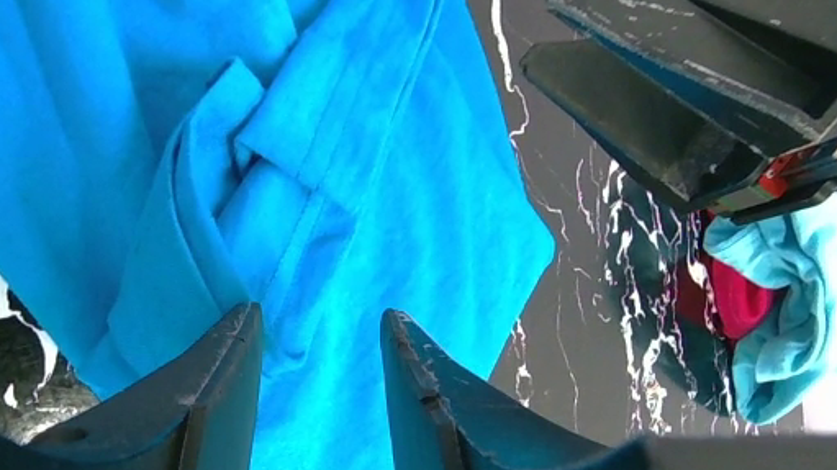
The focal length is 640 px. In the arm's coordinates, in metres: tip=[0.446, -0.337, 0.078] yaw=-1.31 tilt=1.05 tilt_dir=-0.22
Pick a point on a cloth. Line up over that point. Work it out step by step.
Cloth: at (180, 72)
Going straight down, the gripper lands at: (268, 316)
Error right in the picture ≈ -0.012 m
Error up in the picture ≈ 0.067 m
Picture right, in the arm's axes = (cos(yaw), sin(yaw)) = (cos(-1.31), sin(-1.31)) = (0.258, -0.966)
Picture up, in the arm's axes = (-sin(yaw), cos(yaw)) = (0.966, 0.258)
Move = error right × picture right + error up × picture up = -0.012 × (0.258, -0.966) + 0.067 × (0.966, 0.258) = (0.062, 0.029) m
Goal = tip + move = (0.446, -0.337) + (0.062, 0.029) = (0.508, -0.308) m
Distance to move = √(0.062² + 0.029²) = 0.068 m
Lined up before the move (within 0.02 m)? 0.068 ≥ 0.02, so no
